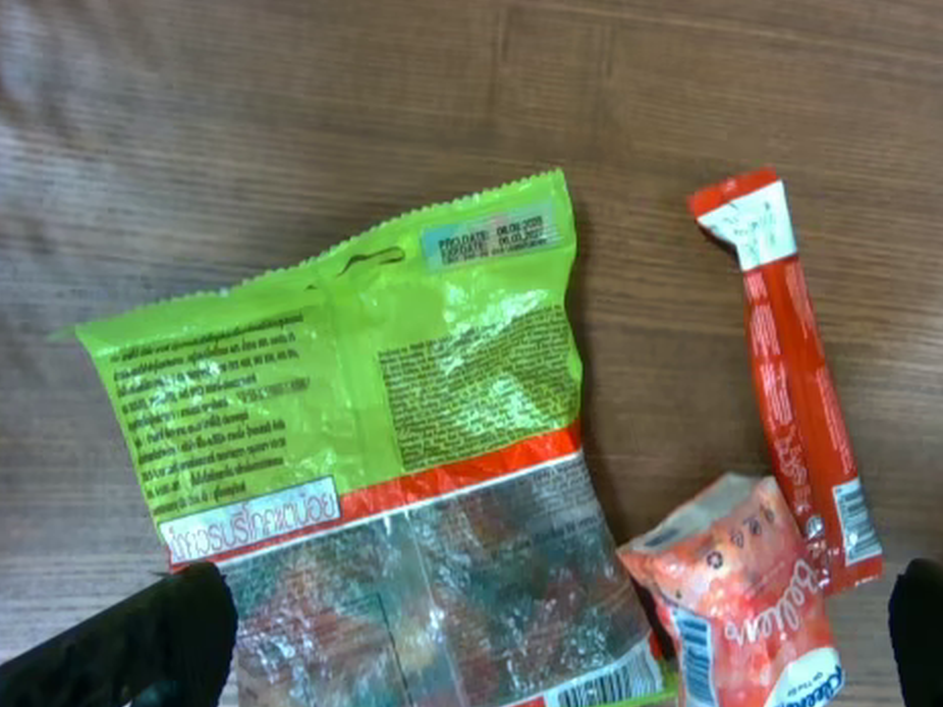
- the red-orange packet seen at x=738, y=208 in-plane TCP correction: Right 5.8 cm; up 2.2 cm.
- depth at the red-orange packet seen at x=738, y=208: 22.0 cm.
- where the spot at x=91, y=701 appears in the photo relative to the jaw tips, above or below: Below.
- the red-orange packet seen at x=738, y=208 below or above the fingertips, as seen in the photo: Above.
